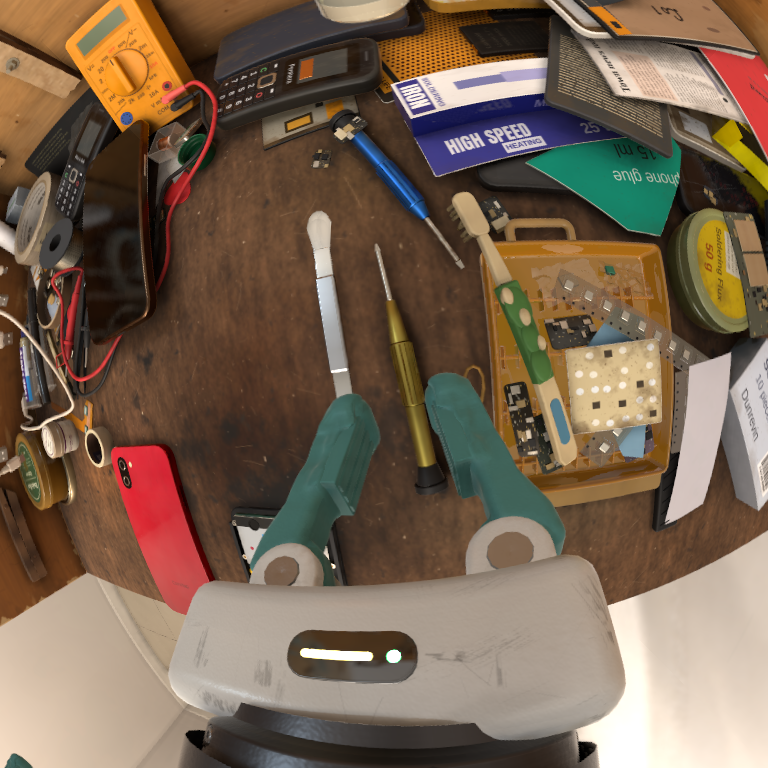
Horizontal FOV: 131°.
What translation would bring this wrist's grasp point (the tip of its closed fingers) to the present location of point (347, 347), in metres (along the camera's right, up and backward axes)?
(-0.025, 0.028, -0.046)

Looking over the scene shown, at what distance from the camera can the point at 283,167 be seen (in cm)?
16.5

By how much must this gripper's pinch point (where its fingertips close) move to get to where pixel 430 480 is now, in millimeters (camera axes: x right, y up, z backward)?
(16, -36, -31)

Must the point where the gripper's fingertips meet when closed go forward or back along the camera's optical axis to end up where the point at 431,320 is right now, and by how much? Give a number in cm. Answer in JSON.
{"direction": "forward", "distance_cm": 3.8}

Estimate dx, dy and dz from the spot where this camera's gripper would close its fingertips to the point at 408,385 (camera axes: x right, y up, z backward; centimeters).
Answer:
(0.5, 0.9, -3.2)

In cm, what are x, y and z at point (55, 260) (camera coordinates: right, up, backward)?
(-27.8, 10.4, -17.3)

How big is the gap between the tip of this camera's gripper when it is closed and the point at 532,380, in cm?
6.1

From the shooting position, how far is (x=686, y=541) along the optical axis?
143 mm

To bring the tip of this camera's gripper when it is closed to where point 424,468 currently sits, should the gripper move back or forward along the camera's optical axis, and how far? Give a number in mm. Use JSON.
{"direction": "forward", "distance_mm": 33}

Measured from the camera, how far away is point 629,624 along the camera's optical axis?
0.501 metres

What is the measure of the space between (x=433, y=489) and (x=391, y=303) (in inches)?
3.54

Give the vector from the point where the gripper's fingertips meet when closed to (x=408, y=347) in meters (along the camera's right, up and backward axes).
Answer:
(0.005, 0.026, -0.033)

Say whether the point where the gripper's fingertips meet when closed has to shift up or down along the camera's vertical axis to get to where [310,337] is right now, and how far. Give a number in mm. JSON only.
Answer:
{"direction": "up", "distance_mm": 34}

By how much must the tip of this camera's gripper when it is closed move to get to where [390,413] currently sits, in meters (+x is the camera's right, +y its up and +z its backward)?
(-0.003, -0.005, -0.046)

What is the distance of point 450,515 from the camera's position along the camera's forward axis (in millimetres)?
168

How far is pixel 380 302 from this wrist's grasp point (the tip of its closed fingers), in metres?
0.065

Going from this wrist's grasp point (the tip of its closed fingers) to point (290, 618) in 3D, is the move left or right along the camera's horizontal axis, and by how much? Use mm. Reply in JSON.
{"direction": "left", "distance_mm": 21}

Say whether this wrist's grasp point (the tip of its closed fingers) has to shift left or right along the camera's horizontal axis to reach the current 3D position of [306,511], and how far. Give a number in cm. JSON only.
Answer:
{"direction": "left", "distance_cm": 2.7}
